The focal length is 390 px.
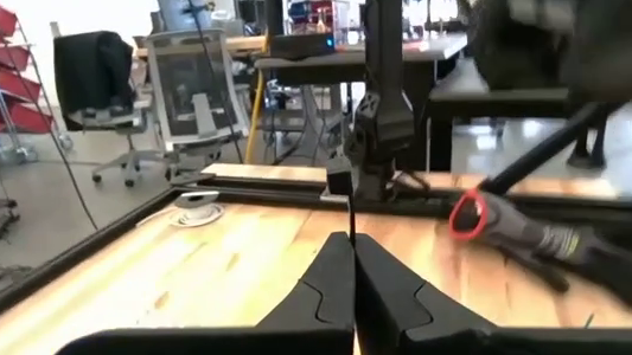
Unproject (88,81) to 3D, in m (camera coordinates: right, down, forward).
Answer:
(-1.577, -0.669, 2.672)

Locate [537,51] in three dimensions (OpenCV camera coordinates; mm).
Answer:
(119, -68, 204)

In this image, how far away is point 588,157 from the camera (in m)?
2.486

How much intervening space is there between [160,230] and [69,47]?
2.650m

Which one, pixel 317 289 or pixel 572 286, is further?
pixel 572 286

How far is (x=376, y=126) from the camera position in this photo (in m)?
0.513

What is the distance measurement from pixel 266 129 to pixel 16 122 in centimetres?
246.5

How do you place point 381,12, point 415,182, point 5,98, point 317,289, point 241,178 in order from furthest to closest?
point 5,98
point 241,178
point 415,182
point 381,12
point 317,289

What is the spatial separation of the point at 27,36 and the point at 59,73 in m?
1.480

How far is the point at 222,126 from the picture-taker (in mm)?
2412

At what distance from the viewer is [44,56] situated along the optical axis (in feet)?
11.883

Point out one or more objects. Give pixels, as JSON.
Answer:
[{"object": "ziptie", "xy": [351, 220]}]

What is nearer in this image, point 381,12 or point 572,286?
point 572,286

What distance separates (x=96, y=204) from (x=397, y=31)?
9.042 ft

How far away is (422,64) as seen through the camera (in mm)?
799

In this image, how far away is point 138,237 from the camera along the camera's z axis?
588 millimetres

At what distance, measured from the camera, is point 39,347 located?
38.6 centimetres

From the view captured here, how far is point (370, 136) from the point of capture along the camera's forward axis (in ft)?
1.734
